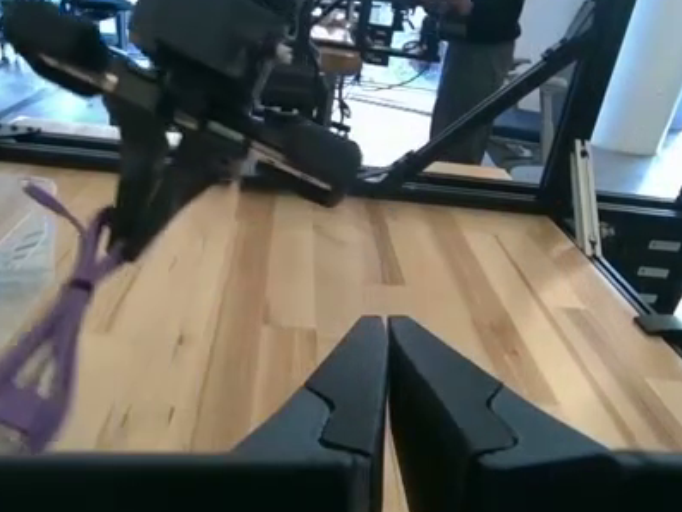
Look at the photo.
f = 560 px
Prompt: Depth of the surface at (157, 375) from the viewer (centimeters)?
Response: 37.8 cm or so.

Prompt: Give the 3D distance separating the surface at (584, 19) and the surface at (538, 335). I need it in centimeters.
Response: ~38.5 cm

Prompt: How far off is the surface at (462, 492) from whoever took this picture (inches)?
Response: About 2.5 in from the camera.

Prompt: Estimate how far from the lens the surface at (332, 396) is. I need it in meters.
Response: That's 0.072 m.

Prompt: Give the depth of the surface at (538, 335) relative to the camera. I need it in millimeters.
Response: Roughly 482 mm from the viewpoint.

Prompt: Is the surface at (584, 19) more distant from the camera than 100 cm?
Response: no

